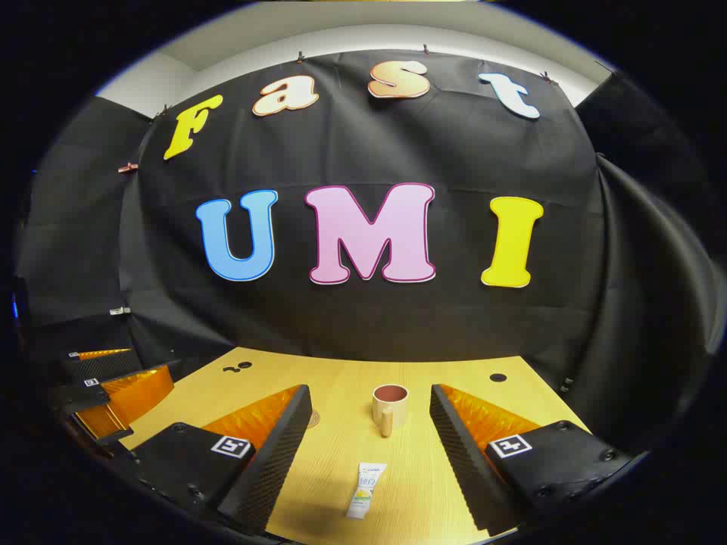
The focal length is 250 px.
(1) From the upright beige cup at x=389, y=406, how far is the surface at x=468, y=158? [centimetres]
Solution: About 72.6 cm
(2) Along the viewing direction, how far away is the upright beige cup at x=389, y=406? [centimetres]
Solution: About 41.8 cm
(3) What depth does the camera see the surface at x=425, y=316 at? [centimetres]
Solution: About 69.2 cm
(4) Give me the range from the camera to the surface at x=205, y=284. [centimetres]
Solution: About 75.7 cm
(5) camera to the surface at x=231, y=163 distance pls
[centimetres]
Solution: About 65.6 cm
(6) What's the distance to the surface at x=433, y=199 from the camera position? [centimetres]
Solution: About 61.4 cm
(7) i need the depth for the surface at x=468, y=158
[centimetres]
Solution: About 57.1 cm
